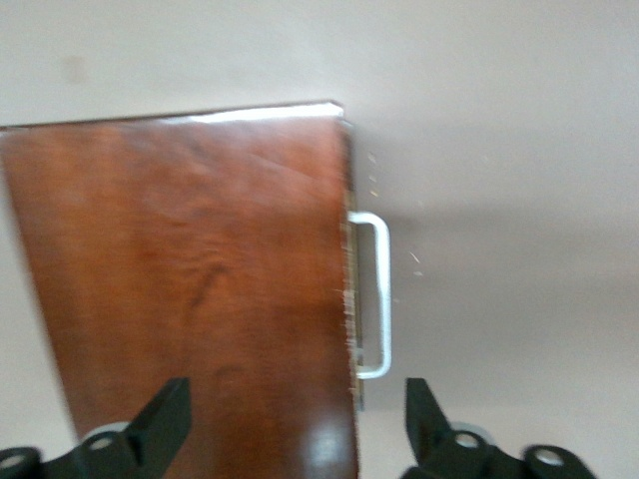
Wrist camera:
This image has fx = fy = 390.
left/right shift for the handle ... Right 2.8 inches.
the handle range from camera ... 15.6 inches.
